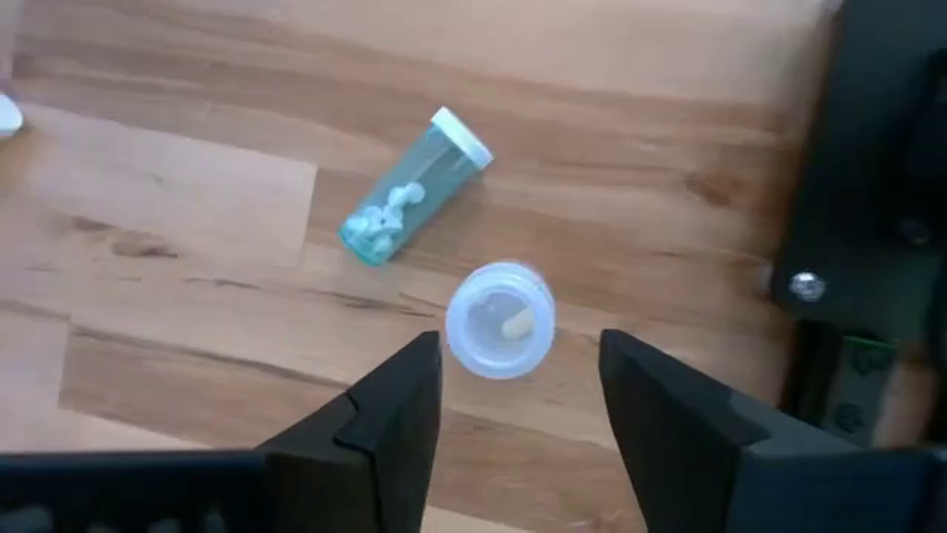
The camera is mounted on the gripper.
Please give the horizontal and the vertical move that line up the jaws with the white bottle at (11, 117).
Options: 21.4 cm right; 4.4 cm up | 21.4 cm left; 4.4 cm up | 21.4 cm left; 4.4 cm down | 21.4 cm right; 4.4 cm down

21.4 cm left; 4.4 cm up

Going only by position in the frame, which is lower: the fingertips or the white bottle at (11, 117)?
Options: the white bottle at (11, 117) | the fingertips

the fingertips

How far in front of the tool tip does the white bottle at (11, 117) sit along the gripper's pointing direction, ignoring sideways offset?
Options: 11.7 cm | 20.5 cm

11.7 cm

